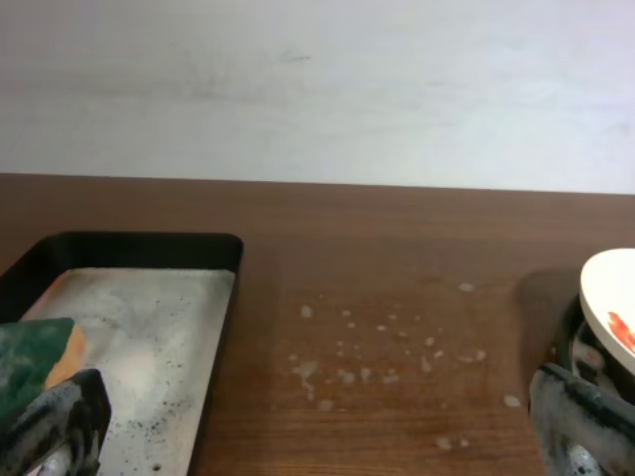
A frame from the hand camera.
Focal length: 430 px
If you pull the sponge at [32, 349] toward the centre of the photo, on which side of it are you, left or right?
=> Right
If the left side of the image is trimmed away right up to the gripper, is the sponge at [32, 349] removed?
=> Yes
